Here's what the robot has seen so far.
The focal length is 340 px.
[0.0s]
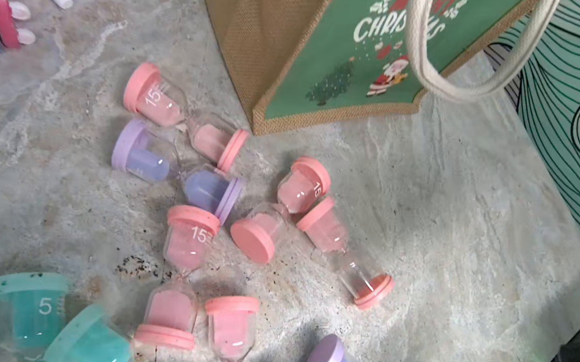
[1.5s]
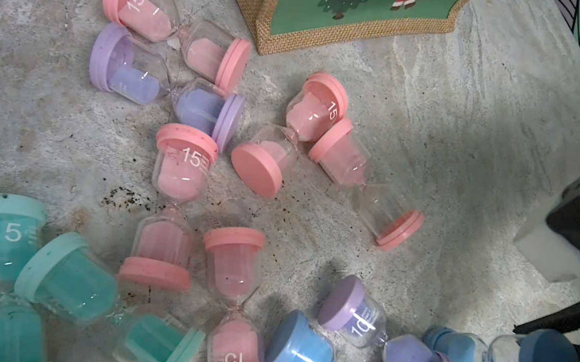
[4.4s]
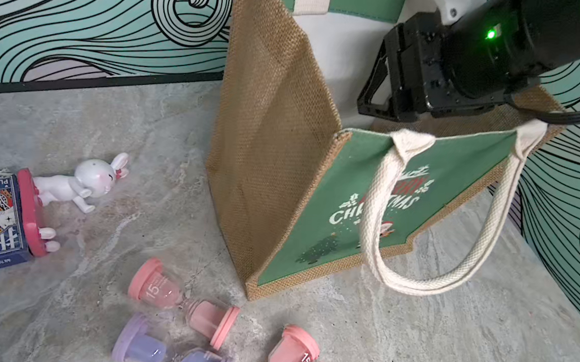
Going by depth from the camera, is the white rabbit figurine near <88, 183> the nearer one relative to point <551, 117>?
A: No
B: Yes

A

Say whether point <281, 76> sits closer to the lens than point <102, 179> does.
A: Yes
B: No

A

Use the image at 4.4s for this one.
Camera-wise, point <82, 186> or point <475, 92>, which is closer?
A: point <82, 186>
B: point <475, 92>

B

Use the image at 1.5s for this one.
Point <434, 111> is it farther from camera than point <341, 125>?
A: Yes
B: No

A

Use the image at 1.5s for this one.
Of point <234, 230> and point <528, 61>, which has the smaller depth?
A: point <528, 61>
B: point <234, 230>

B

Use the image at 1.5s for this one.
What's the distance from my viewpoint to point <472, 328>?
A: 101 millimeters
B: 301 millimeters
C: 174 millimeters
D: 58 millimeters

B

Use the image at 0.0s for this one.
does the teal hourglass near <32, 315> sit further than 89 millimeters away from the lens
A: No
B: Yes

B

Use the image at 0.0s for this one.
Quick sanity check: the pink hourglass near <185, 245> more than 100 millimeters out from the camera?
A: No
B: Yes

B

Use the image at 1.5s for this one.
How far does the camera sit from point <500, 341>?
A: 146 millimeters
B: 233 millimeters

B

